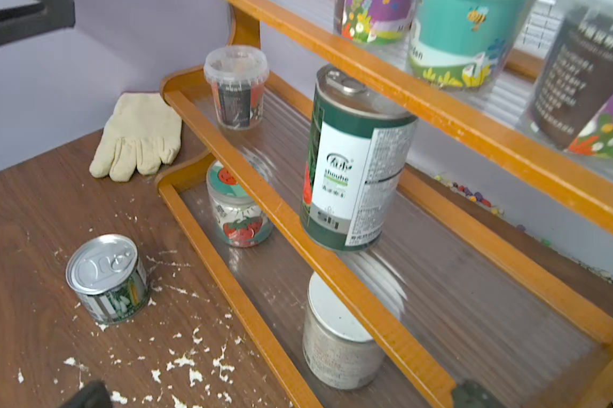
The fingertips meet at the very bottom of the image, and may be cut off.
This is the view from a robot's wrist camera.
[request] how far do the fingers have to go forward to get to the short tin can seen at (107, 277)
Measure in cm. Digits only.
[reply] 25.2
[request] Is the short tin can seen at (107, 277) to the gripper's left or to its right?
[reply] left
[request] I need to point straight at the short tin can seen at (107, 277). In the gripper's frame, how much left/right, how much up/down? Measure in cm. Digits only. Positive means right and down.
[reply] -19.1, 15.7
